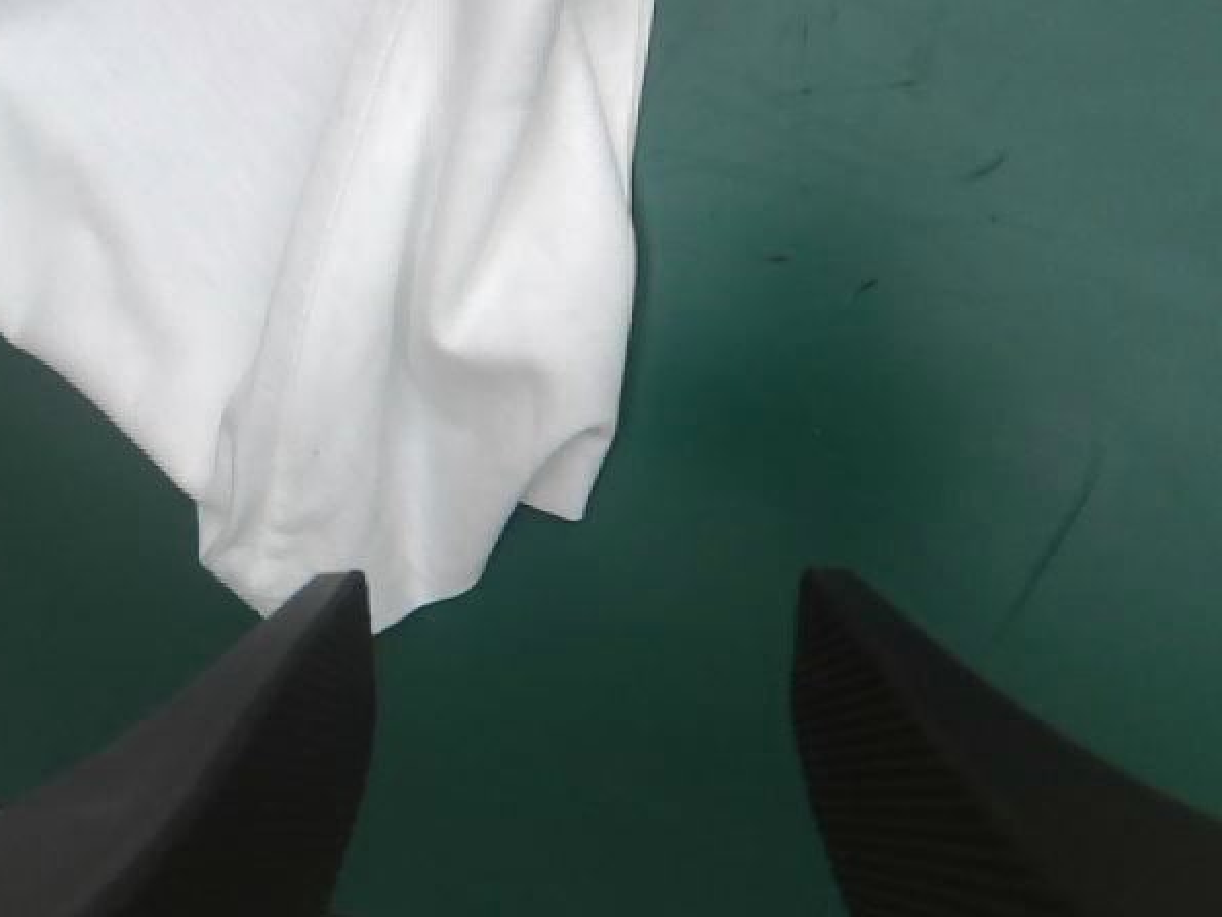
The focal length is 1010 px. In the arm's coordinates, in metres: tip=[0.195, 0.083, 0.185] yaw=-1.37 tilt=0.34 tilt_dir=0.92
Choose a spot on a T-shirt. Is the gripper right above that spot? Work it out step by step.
T-shirt: at (290, 187)
Going straight down, the gripper lands at: (678, 473)
Error right in the image ~ -0.090 m
Error up in the image ~ 0.062 m
Image right, in the arm's axes = (cos(yaw), sin(yaw)) = (cos(-1.37), sin(-1.37)) = (0.199, -0.980)
Image up, in the arm's axes = (-sin(yaw), cos(yaw)) = (0.980, 0.199)
Move = error right * image right + error up * image up = -0.090 * (0.199, -0.980) + 0.062 * (0.980, 0.199) = (0.043, 0.101) m
Target = tip + move = (0.195, 0.083) + (0.043, 0.101) = (0.238, 0.184) m
Distance to move = sqrt(0.043**2 + 0.101**2) = 0.110 m
Lined up (within 0.02 m)? 0.110 >= 0.02, so no
